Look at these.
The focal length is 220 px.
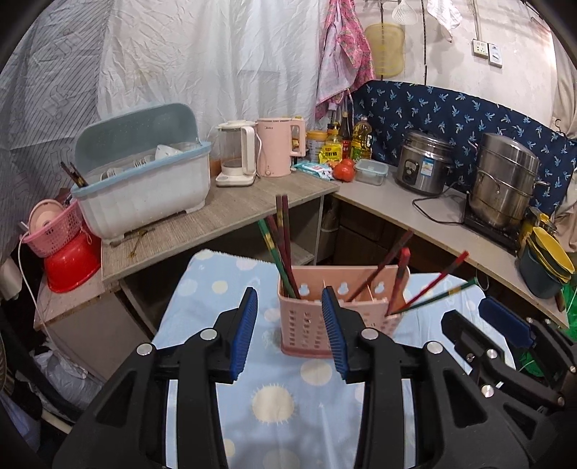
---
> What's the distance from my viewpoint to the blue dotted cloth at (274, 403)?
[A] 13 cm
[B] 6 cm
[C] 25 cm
C
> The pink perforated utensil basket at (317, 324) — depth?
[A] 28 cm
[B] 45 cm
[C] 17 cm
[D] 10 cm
A
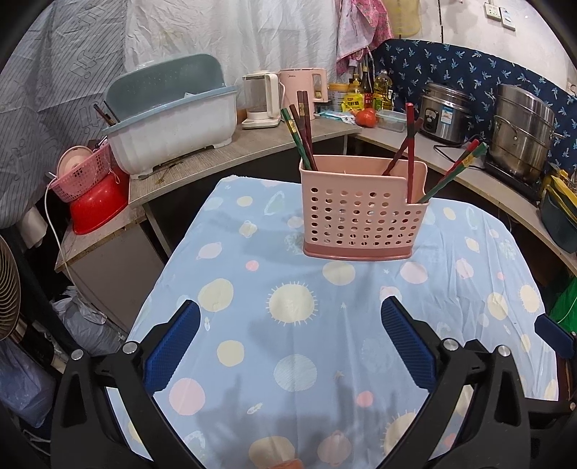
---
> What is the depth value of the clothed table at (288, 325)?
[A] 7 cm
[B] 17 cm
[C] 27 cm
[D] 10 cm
C
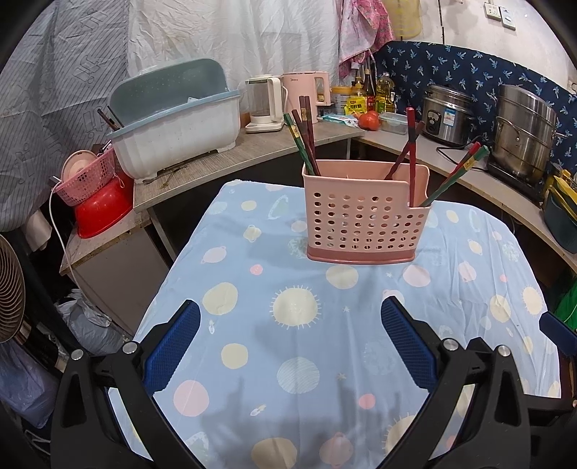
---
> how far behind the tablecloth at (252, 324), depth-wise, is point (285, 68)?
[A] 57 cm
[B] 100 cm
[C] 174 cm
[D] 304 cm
A
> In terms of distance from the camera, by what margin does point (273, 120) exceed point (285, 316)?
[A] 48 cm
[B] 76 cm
A
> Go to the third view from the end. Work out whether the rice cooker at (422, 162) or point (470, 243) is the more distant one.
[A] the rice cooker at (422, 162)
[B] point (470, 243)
A
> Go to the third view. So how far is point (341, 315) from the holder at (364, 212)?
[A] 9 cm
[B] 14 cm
B
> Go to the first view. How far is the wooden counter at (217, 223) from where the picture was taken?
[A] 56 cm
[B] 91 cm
A
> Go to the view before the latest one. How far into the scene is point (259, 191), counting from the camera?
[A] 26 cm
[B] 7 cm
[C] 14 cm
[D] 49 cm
D
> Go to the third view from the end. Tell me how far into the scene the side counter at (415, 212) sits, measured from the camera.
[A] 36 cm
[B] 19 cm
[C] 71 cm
C
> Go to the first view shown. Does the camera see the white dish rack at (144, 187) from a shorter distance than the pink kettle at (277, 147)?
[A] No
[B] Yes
B
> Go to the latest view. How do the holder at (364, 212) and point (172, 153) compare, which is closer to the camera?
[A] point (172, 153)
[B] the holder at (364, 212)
B
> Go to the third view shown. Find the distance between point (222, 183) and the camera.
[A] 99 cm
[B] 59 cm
B
